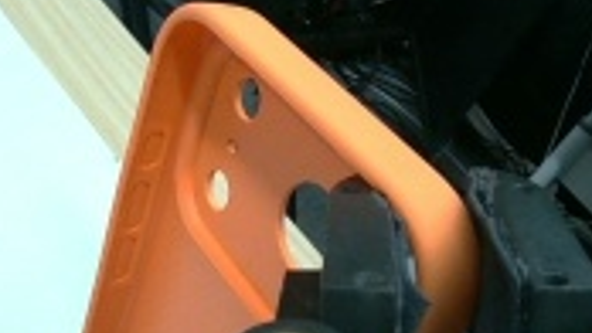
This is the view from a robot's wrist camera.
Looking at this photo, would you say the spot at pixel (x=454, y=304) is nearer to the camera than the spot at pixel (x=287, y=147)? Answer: Yes.
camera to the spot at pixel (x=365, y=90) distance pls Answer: 193.9 centimetres.
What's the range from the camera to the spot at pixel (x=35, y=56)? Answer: 44.8 centimetres.
